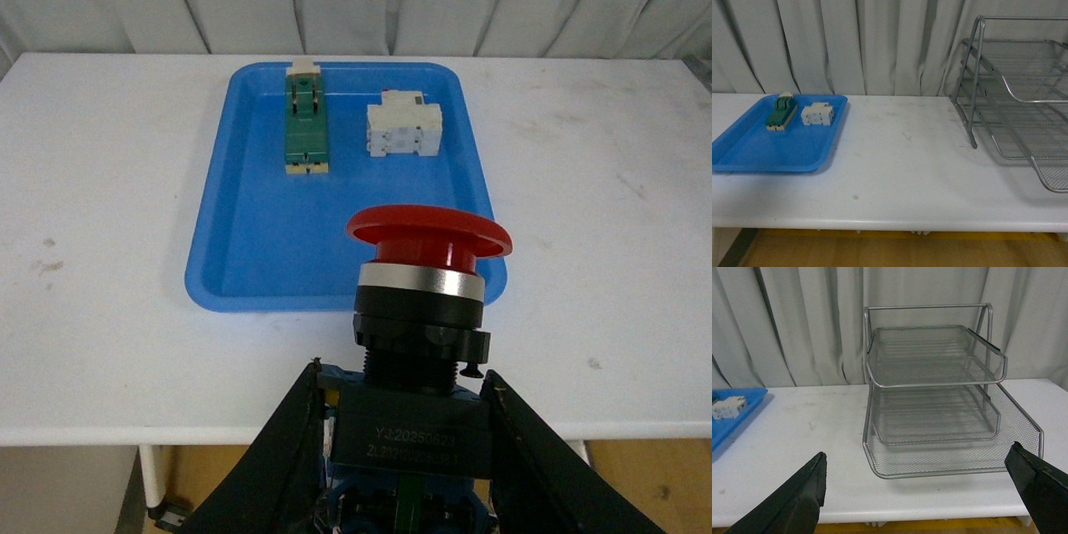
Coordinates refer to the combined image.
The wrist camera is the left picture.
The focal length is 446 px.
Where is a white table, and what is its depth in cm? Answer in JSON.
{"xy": [101, 278], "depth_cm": 39.1}
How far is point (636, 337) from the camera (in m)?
0.367
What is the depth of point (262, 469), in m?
0.068
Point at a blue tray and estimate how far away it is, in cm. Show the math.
Position in the image: (250, 238)
Endpoints: (205, 186), (486, 186)
Span in the image = 486 - 205 = 281 px
Actual span: about 26.1 cm
Depth = focal length * actual span / span in the image = 446 * 26.1 / 281 = 41.4 cm
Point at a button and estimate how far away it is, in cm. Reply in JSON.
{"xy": [425, 301], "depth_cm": 8.6}
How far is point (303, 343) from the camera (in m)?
0.360
